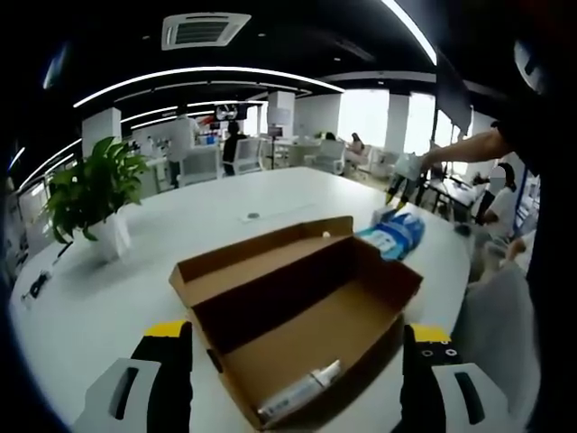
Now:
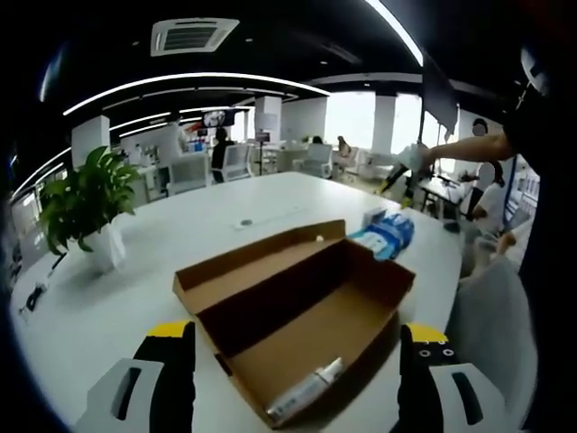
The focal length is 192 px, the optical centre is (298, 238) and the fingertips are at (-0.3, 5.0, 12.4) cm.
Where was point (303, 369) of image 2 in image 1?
[299, 369]
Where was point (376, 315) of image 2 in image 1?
[381, 316]
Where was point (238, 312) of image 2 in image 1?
[237, 306]
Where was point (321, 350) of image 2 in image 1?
[320, 350]
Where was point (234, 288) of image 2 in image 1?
[236, 281]
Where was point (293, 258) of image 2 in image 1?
[297, 253]
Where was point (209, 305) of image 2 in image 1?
[208, 297]
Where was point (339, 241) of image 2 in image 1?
[346, 238]
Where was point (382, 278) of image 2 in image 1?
[389, 278]
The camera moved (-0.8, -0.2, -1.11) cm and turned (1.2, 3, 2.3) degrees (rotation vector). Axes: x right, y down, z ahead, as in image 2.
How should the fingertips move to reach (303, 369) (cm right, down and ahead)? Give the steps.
Same point in image 1: (299, 369)
Lens distortion: too large to triangulate
Depth ~ 22.0 cm
Right of the camera ~ 0.6 cm
Down from the camera ~ 18.1 cm
From the fingertips = (right, down, depth) - fingertips = (0.6, 18.1, 22.0) - (-0.3, 5.0, 12.4) = (0.9, 13.1, 9.6) cm
Between the fingers? no
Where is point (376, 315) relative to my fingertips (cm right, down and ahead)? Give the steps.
Same point in image 1: (381, 316)
Lens distortion: too large to triangulate
Depth ~ 30.4 cm
Right of the camera ~ 13.9 cm
Down from the camera ~ 13.8 cm
From the fingertips = (right, down, depth) - fingertips = (13.9, 13.8, 30.4) - (-0.3, 5.0, 12.4) = (14.2, 8.8, 18.0) cm
Between the fingers? no
